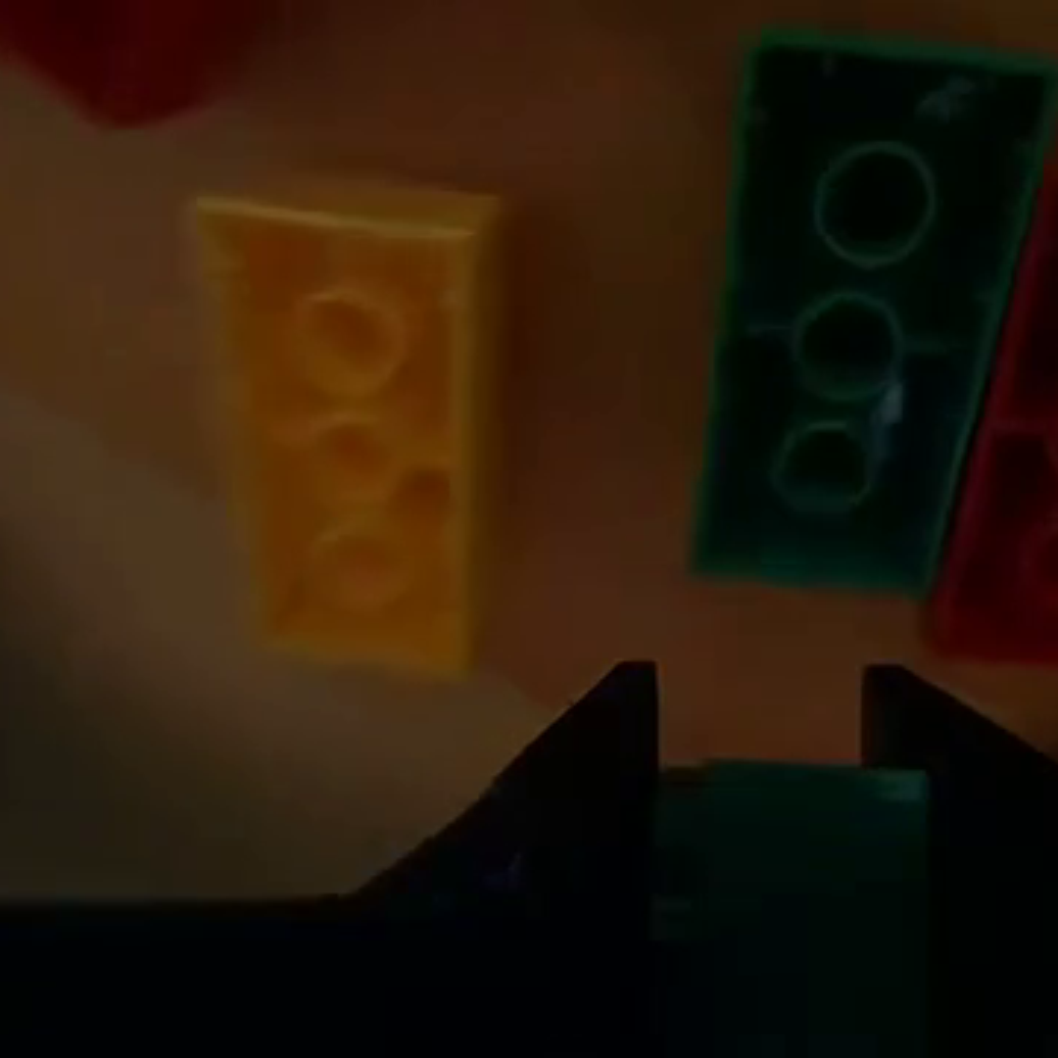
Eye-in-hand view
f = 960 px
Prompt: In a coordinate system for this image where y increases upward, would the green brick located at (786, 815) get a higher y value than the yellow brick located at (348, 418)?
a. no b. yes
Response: a. no

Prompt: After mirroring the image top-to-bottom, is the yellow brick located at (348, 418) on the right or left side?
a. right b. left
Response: b. left

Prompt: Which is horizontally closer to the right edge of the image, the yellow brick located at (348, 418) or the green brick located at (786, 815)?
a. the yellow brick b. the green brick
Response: b. the green brick

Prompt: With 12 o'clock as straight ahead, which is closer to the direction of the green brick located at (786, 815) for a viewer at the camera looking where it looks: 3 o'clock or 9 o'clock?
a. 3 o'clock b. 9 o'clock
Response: a. 3 o'clock

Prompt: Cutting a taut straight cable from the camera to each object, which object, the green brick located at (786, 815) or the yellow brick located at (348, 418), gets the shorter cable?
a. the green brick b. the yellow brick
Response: a. the green brick

